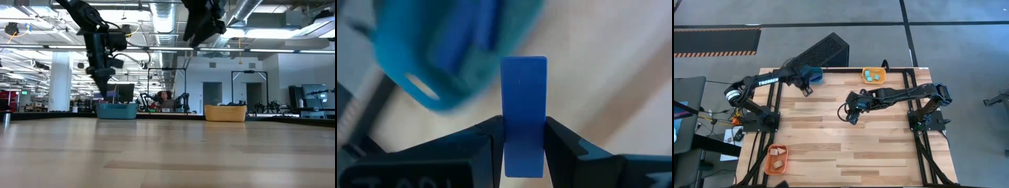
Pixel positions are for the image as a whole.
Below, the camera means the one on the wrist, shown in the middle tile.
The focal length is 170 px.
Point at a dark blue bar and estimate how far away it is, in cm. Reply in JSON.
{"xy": [524, 89], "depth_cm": 9.1}
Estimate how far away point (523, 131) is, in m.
0.097
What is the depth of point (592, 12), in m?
0.165
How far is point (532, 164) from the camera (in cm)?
10.3
